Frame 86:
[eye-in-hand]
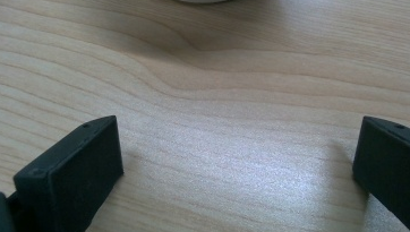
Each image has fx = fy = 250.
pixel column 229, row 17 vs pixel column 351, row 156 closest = pixel column 351, row 156
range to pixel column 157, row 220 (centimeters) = 9.1
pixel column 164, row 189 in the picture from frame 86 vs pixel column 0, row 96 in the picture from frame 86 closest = pixel column 164, row 189 in the picture from frame 86
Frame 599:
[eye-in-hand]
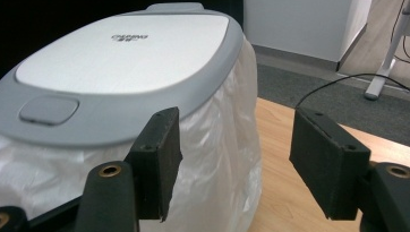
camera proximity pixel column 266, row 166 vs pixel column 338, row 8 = pixel column 266, row 166
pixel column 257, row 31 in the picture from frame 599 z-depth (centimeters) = 186.7
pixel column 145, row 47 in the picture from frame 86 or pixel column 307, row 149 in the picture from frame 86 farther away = pixel column 145, row 47 in the picture from frame 86
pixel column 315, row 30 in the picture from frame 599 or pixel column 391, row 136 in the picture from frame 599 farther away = pixel column 315, row 30 in the picture from frame 599
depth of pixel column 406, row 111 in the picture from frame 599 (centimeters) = 127.9
